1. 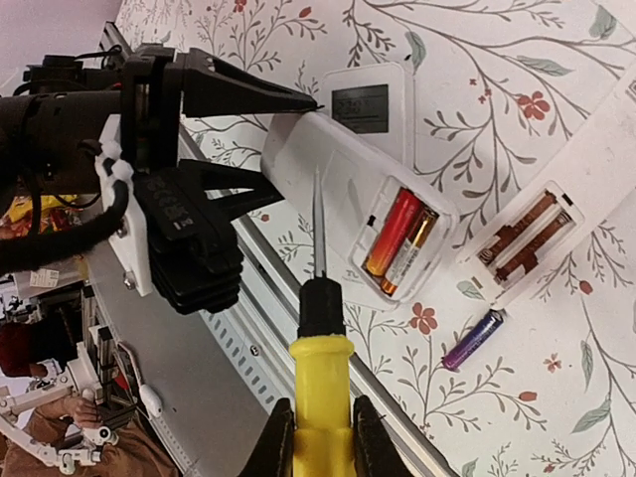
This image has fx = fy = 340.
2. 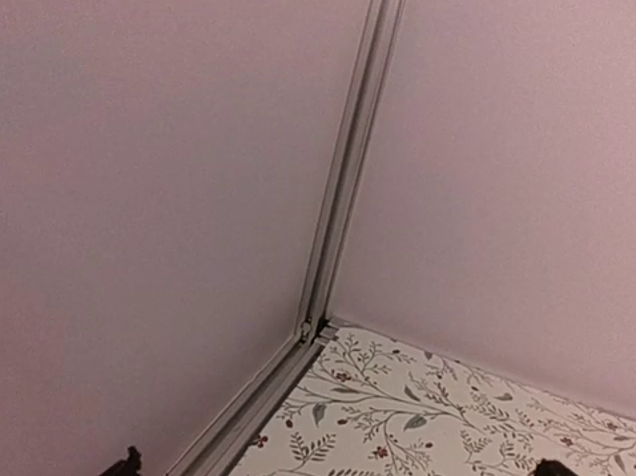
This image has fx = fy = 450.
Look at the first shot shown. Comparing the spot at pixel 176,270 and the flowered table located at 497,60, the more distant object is the flowered table located at 497,60.
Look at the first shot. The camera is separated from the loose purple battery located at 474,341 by 16.2 centimeters.
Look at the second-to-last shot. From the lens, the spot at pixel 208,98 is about 13.9 centimeters away.
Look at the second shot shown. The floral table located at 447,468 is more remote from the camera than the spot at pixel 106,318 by 13.5 centimeters.
